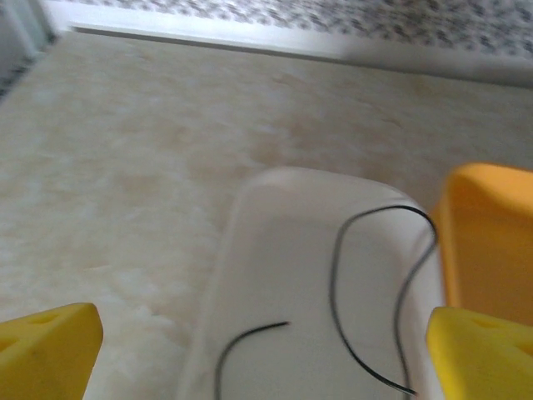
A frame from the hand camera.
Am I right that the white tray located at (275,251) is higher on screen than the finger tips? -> Yes.
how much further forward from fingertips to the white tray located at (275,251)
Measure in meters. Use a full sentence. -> Ignoring sideways offset, the white tray located at (275,251) is ahead of the fingertips along the gripper's pointing direction by 0.192 m.
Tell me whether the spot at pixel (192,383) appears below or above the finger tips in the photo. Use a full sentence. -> In the photo, the spot at pixel (192,383) is below the finger tips.
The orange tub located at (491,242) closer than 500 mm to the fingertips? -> Yes
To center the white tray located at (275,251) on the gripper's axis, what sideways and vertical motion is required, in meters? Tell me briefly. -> Shift 0.011 m to the right and 0.107 m down.
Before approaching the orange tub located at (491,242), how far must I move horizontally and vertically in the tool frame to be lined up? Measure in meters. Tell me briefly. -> Shift 0.232 m to the right and 0.108 m down.
